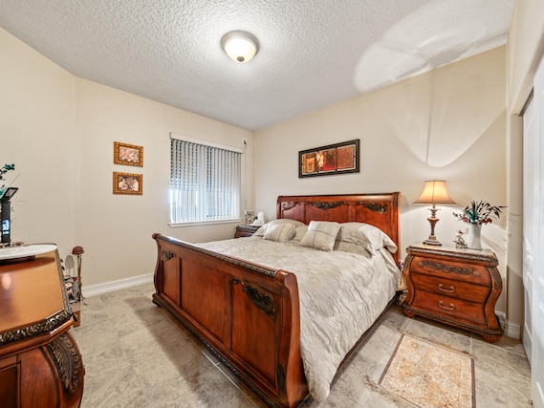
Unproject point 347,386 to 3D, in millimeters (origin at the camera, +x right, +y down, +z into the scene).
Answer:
(506, 1233, 1544)

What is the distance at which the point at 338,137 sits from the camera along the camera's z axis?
3518 millimetres

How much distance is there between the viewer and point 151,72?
2697mm

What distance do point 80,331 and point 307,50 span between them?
3.54 m

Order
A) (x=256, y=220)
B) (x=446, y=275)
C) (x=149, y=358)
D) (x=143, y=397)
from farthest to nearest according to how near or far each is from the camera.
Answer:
(x=256, y=220), (x=446, y=275), (x=149, y=358), (x=143, y=397)

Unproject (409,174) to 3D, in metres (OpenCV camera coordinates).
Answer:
(1.70, -0.37, 2.86)

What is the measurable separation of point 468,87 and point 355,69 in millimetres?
1191

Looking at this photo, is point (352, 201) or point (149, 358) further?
point (352, 201)

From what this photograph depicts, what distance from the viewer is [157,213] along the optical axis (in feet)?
11.6

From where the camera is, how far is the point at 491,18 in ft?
6.45

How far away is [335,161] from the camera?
3538 mm

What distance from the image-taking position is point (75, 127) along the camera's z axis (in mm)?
2812

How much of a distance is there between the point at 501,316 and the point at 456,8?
284 centimetres

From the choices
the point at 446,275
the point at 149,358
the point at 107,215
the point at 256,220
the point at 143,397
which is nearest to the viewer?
the point at 143,397

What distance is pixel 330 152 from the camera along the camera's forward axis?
11.8 feet

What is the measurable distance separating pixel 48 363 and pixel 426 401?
76.9 inches

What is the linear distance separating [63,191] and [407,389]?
12.7 ft

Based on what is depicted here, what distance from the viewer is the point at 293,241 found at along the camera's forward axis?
10.1ft

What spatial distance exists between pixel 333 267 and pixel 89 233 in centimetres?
309

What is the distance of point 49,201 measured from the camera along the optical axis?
2.53 m

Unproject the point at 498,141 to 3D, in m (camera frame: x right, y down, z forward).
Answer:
(2.26, -0.62, 2.33)

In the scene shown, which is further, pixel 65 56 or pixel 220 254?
pixel 65 56

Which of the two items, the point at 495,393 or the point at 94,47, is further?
the point at 94,47
